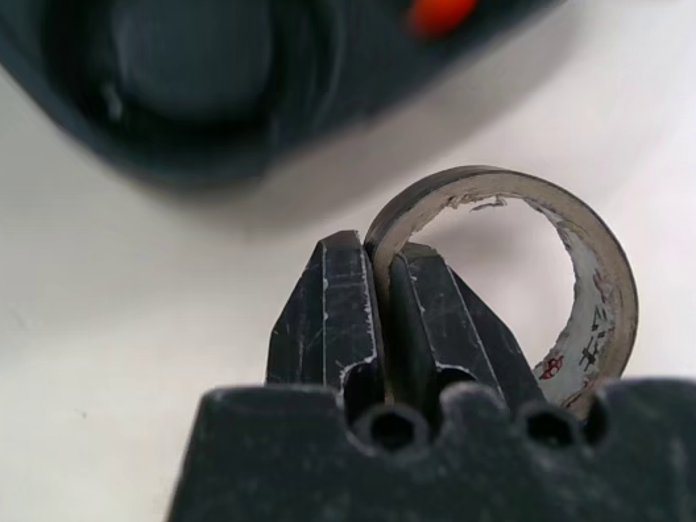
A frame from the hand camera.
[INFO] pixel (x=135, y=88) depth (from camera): 0.09 m
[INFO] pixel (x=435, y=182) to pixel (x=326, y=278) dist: 0.03 m
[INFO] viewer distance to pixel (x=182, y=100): 0.10 m
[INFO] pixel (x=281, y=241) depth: 0.10 m
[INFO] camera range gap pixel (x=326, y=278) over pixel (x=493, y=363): 0.02 m
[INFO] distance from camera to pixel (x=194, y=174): 0.10 m
